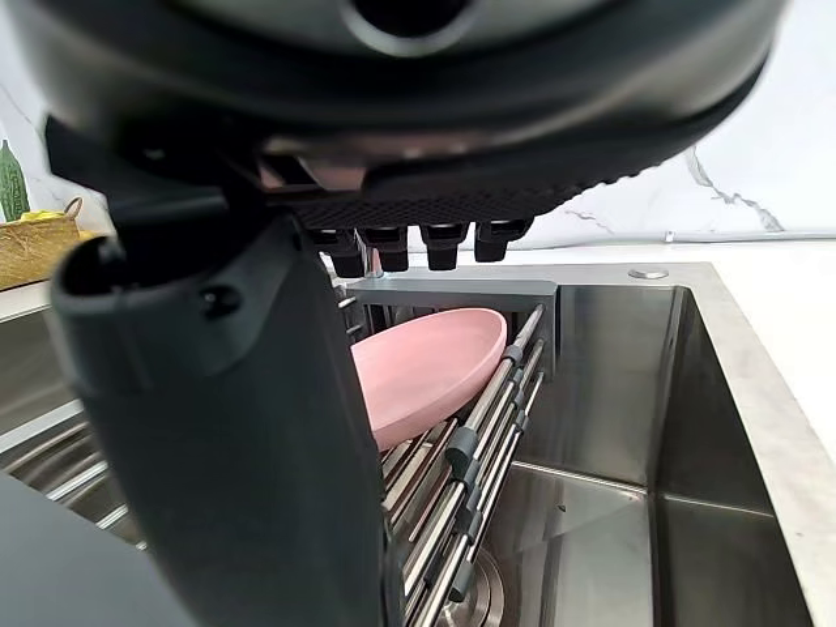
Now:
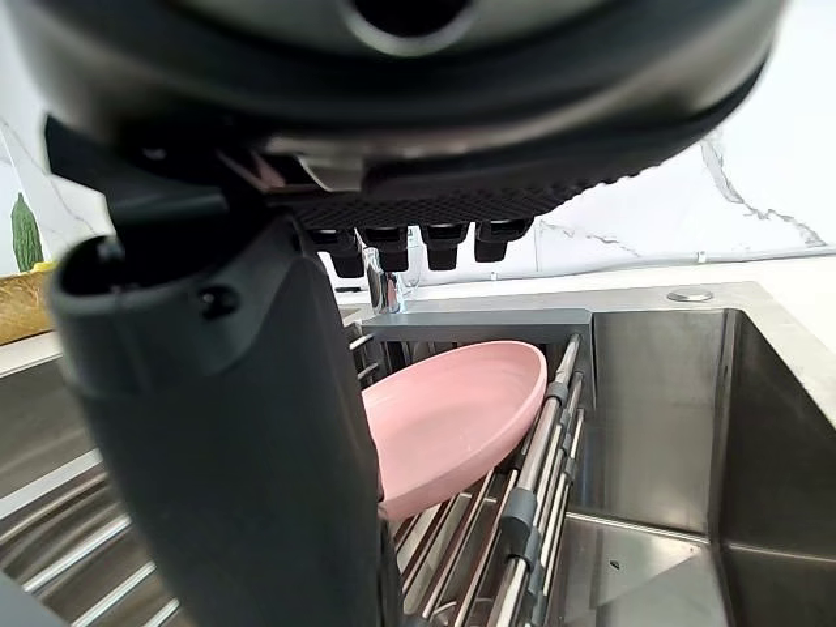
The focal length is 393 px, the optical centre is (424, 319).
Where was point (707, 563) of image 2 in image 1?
[642, 510]
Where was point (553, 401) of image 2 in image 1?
[507, 361]
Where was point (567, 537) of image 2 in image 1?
[525, 484]
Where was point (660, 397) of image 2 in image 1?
[612, 364]
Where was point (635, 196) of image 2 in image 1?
hidden
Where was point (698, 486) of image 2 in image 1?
[640, 443]
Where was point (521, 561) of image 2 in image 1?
[461, 484]
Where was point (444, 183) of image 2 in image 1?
on the gripper
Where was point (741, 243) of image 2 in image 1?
[706, 225]
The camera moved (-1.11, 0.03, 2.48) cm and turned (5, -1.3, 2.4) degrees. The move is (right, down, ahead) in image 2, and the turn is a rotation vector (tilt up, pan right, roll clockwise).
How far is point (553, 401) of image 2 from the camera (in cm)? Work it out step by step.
In image 1: (507, 361)
Lens distortion: small
With the camera's turn undone = (507, 361) rotated by (-5, 1.3, -2.4) degrees = (520, 393)
Shift in x = 520 − 553 = -33 px
Pixels from centre = 520 − 424 = 96 px
Depth = (focal length × move right − pixels from centre × move ahead) ÷ shift = (393 × (-1.11) − 96 × 2.48) ÷ (-33) = (-436.23 − 238.08) ÷ (-33) = -674.31 ÷ (-33) = 20.4 cm
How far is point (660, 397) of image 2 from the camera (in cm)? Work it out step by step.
In image 1: (612, 364)
Lens distortion: small
With the camera's turn undone = (612, 364) rotated by (-5, 1.3, -2.4) degrees = (628, 392)
Shift in x = 628 − 660 = -32 px
Pixels from centre = 628 − 424 = 204 px
Depth = (focal length × move right − pixels from centre × move ahead) ÷ shift = (393 × (-1.11) − 204 × 2.48) ÷ (-32) = (-436.23 − 505.92) ÷ (-32) = -942.15 ÷ (-32) = 29.4 cm
